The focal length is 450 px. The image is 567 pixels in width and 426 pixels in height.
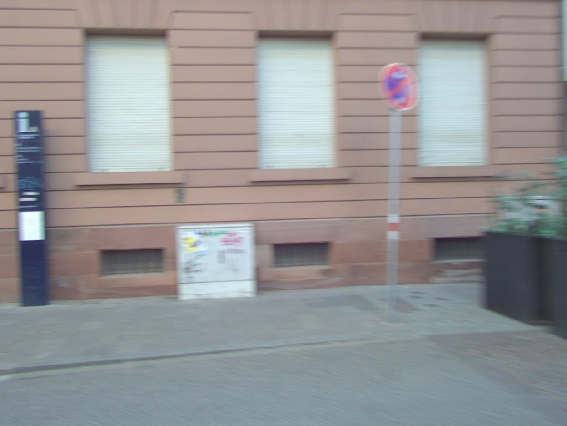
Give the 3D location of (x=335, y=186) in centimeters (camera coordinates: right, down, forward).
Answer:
(83, -41, 737)

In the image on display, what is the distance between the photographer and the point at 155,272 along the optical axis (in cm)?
695

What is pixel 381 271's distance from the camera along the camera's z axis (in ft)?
24.6

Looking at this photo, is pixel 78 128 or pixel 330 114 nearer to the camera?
pixel 78 128

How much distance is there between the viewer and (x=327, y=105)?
7.52 meters

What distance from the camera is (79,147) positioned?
667 cm

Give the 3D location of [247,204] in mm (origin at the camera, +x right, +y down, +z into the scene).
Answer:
(-569, -133, 7142)

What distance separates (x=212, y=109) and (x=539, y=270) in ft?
15.8

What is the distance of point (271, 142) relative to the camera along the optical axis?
24.2 feet

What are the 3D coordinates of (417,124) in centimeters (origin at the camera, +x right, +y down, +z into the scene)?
(221, -143, 766)

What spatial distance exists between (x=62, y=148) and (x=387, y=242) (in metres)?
5.27

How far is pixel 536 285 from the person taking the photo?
530 centimetres

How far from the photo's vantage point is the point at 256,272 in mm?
7066

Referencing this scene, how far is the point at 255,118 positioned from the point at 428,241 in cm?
341

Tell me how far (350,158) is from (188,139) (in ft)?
8.53

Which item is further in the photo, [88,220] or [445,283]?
[445,283]

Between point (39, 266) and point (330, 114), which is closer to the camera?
point (39, 266)

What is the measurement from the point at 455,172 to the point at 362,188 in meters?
1.58

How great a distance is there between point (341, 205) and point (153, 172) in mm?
3031

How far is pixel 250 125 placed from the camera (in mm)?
7097

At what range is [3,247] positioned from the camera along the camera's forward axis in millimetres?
6450
